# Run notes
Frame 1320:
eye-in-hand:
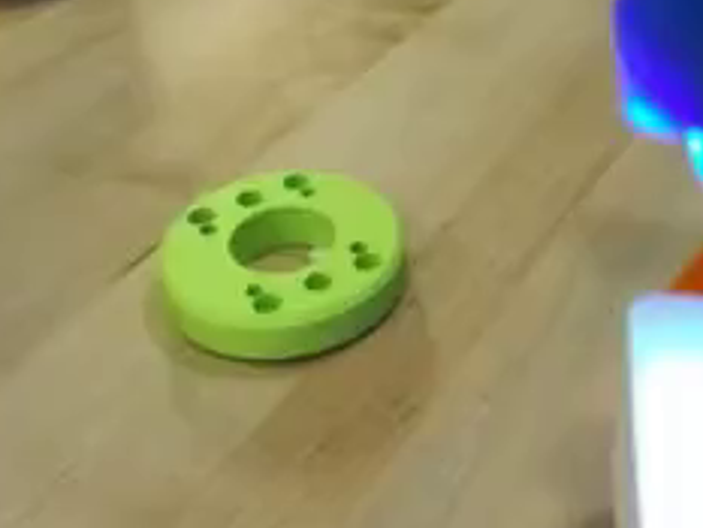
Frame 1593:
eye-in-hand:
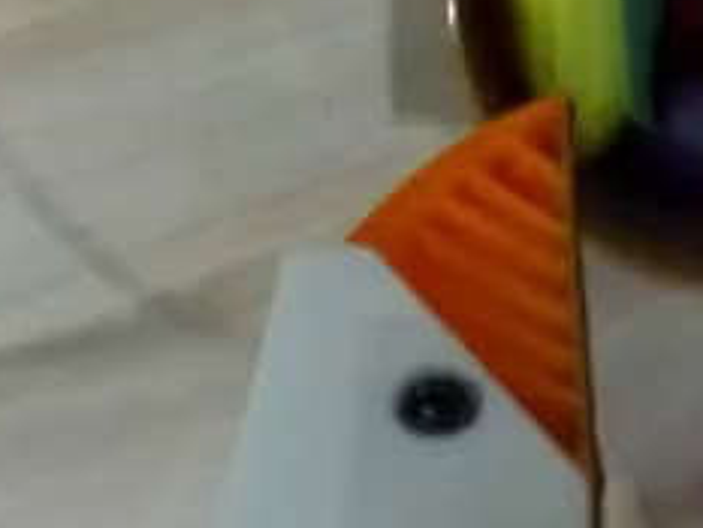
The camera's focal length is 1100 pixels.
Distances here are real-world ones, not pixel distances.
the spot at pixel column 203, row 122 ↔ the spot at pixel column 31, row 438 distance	12.2cm.
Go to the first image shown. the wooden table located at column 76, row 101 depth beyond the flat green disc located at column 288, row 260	10.6cm.
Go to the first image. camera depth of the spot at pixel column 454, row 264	43.1cm.
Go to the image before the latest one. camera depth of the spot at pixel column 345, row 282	39.8cm.
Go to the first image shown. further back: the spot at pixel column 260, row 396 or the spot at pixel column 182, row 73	The spot at pixel column 182, row 73.
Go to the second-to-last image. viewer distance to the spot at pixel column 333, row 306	39.1cm.
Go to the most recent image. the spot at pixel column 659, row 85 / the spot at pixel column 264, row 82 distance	13.5cm.
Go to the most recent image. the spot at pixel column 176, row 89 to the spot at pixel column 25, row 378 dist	11.0cm.
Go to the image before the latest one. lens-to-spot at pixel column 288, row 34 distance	57.6cm.
